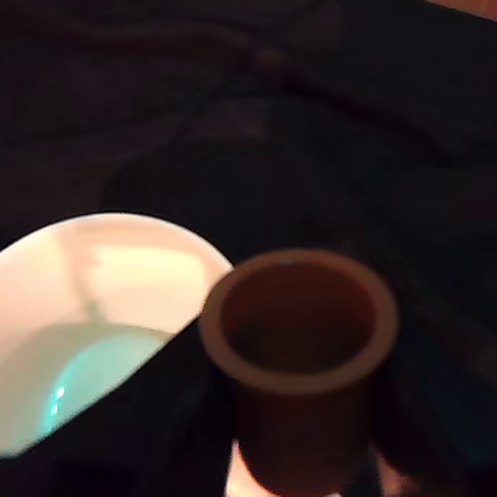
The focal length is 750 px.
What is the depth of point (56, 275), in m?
0.20
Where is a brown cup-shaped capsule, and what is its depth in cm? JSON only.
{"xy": [300, 323], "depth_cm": 11.2}
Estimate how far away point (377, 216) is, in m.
0.30
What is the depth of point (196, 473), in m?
0.10
